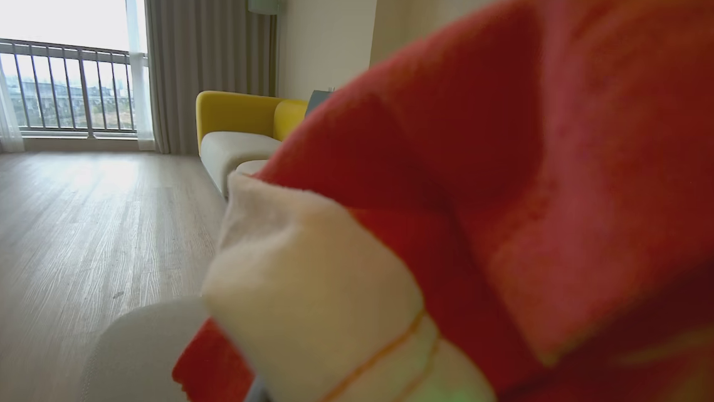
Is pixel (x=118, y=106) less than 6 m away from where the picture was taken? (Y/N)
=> Y
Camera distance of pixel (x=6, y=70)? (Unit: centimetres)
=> 249 cm.
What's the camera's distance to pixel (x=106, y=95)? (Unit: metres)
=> Pixel (x=106, y=95) sits about 2.97 m away.
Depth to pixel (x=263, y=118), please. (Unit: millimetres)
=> Estimated at 2752 mm.
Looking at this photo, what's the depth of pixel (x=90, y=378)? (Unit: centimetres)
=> About 34 cm from the camera.
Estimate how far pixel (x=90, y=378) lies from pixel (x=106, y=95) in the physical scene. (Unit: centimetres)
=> Around 366 cm, point to point.
